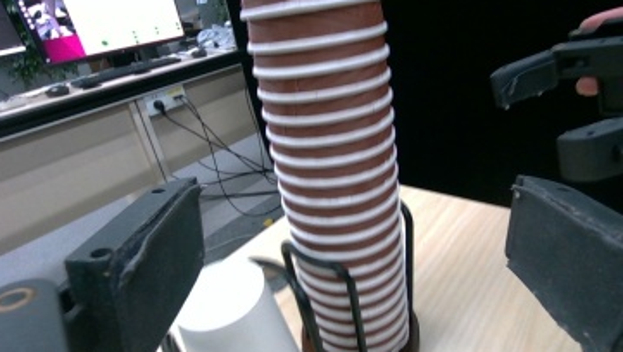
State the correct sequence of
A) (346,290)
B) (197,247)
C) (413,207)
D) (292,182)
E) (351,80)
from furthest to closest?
(413,207) → (346,290) → (292,182) → (351,80) → (197,247)

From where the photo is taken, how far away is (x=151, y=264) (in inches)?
2.88

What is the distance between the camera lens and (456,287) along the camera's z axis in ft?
1.235

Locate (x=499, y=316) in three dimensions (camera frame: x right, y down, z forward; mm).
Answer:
(172, 128, 336)

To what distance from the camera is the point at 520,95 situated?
24.0cm

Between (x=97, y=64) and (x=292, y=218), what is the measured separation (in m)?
1.865

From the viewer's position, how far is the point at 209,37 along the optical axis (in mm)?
1814

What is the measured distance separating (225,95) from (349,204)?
1.571 metres

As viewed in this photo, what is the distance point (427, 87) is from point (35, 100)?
1.294m

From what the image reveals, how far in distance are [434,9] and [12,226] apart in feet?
4.661

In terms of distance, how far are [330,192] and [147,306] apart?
6.71 inches

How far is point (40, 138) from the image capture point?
4.135 ft

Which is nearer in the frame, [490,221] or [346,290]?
[346,290]

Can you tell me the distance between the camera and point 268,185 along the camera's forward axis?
204.5 cm

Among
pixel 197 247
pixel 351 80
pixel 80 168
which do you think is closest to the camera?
pixel 197 247

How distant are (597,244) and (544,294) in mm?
21

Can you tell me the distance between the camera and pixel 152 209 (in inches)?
3.13

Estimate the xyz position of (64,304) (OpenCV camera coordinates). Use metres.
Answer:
(-0.040, 0.021, 0.063)

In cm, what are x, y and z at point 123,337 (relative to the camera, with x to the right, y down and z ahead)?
(-3.2, 2.8, 6.5)

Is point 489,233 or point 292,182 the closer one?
point 292,182

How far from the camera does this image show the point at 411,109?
824 millimetres

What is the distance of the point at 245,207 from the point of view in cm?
187.0
